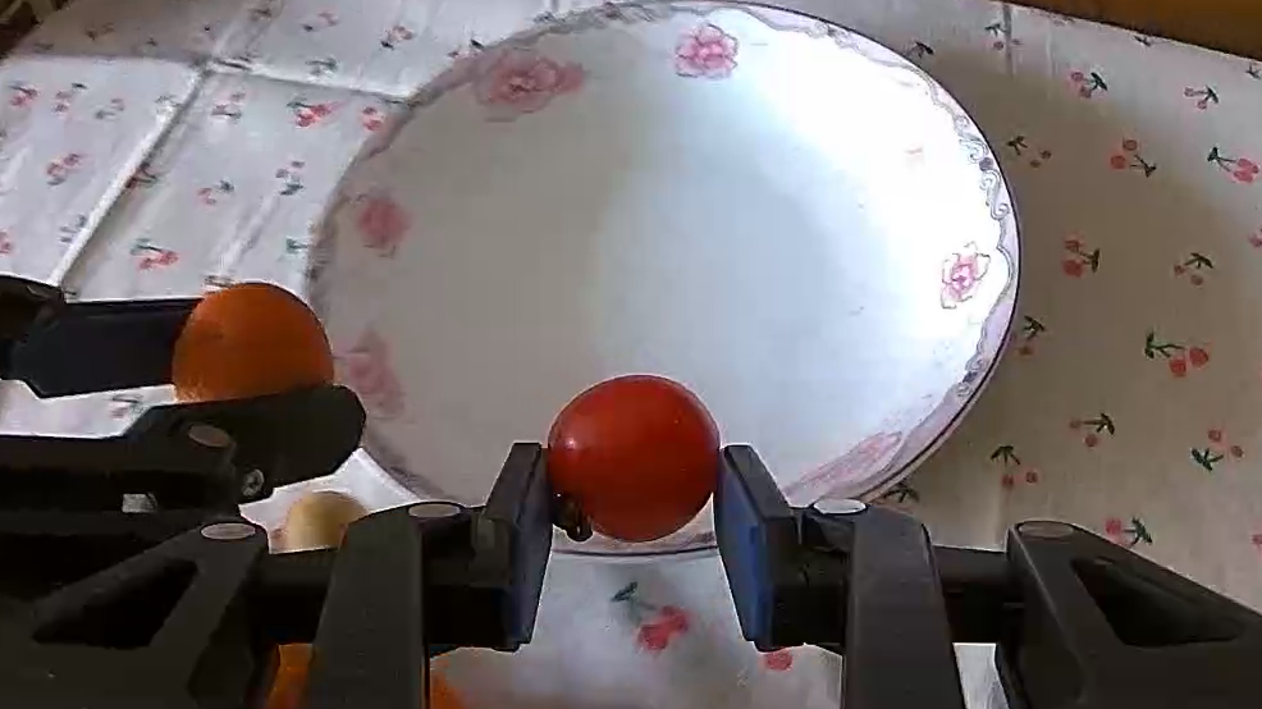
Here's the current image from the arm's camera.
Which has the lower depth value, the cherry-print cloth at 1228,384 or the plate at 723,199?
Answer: The cherry-print cloth
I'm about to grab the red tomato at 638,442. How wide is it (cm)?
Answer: Approximately 2.7 cm
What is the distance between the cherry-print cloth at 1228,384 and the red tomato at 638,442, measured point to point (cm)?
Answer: Approximately 17.0 cm
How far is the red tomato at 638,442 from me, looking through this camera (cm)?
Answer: Approximately 14.4 cm
